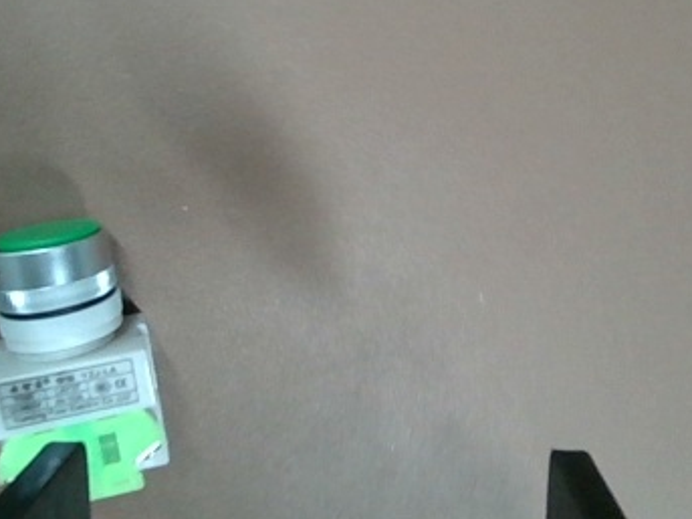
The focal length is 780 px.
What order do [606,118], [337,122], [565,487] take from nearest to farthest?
[565,487], [337,122], [606,118]

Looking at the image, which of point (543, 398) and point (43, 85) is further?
point (543, 398)

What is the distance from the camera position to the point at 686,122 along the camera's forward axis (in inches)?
9.15

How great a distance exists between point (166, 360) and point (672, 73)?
167 mm

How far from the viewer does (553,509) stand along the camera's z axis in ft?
0.495

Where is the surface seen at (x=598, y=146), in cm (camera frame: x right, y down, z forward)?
(7.4, -3.3, 22.6)

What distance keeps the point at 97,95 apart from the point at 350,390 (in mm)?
103

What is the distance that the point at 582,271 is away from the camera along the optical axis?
234 millimetres

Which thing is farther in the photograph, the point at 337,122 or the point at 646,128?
the point at 646,128

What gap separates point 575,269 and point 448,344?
0.148 feet

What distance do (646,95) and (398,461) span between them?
13.0 centimetres

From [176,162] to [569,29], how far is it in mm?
115

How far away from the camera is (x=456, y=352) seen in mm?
228

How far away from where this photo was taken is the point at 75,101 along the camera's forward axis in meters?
0.186

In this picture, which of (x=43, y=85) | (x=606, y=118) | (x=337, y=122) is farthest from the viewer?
(x=606, y=118)

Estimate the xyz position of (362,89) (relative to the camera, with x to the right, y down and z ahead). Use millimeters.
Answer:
(4, -45, 204)

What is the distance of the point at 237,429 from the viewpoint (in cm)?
21.5

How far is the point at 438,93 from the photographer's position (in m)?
0.210

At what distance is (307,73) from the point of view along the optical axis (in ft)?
0.653

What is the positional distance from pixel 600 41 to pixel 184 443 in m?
0.161

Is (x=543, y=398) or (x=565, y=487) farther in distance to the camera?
(x=543, y=398)

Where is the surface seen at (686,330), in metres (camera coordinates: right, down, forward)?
(0.109, 0.023, 0.249)

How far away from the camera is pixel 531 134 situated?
0.720ft
